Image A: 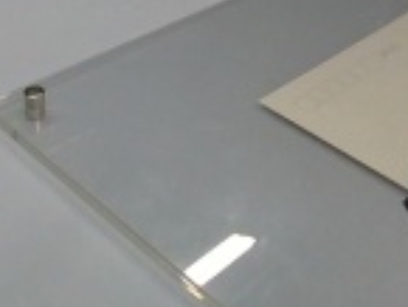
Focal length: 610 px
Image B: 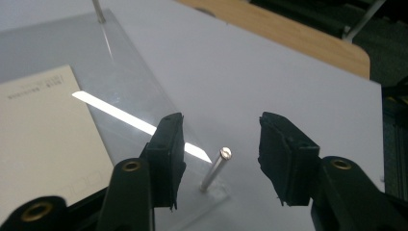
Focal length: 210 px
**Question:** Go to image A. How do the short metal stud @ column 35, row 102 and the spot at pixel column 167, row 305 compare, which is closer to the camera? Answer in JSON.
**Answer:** {"value": "spot at pixel column 167, row 305"}

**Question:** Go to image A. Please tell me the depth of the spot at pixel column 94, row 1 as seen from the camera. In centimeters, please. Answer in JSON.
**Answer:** {"value_cm": 31.8}

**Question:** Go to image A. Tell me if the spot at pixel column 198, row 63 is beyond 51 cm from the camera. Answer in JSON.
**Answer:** {"value": false}

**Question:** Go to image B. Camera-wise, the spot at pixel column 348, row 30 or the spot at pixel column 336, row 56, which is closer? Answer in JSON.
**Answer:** {"value": "spot at pixel column 336, row 56"}

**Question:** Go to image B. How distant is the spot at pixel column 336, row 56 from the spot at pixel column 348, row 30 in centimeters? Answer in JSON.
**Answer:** {"value_cm": 156.3}

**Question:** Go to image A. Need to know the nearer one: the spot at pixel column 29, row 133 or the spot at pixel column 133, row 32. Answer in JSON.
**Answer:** {"value": "spot at pixel column 29, row 133"}

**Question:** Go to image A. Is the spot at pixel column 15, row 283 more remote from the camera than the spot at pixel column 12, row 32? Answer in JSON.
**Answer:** {"value": false}

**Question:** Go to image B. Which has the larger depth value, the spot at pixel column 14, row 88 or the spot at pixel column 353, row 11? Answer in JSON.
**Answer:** {"value": "spot at pixel column 353, row 11"}

